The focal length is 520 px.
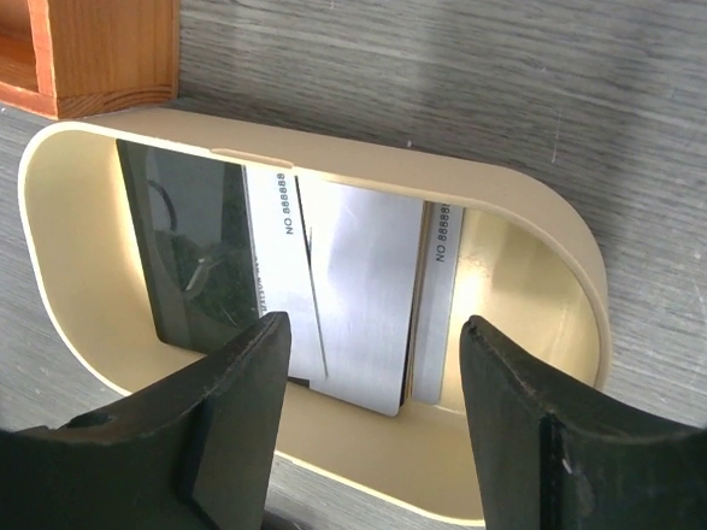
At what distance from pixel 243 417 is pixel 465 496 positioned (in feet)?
0.297

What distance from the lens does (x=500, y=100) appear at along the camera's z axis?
0.471 ft

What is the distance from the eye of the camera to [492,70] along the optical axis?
0.141 metres

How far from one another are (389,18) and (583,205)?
0.252 feet

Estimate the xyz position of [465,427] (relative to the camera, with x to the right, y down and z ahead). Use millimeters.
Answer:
(40, 58, 185)

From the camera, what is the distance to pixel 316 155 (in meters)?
0.137

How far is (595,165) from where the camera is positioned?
0.139 meters

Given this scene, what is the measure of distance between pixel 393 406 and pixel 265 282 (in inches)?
2.49

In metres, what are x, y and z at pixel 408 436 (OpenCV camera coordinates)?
(0.020, 0.060, 0.182)

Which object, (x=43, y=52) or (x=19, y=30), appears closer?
(x=43, y=52)

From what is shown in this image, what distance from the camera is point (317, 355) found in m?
0.190

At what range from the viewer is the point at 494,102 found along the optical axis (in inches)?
5.68

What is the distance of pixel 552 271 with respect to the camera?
15.4 cm

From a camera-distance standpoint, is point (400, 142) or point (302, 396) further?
point (302, 396)

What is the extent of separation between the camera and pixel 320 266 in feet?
0.573

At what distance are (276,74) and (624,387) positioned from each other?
15.0 centimetres

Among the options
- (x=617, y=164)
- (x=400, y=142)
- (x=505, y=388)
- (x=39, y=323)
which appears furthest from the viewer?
(x=39, y=323)

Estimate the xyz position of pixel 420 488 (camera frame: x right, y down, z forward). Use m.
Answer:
(0.022, 0.071, 0.163)

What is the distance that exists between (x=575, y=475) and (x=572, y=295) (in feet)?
0.336

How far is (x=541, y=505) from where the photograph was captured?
0.074 m

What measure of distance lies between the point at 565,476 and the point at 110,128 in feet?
0.473

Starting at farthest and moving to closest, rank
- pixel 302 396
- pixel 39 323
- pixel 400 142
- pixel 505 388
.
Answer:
pixel 39 323
pixel 302 396
pixel 400 142
pixel 505 388

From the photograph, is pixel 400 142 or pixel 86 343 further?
pixel 86 343
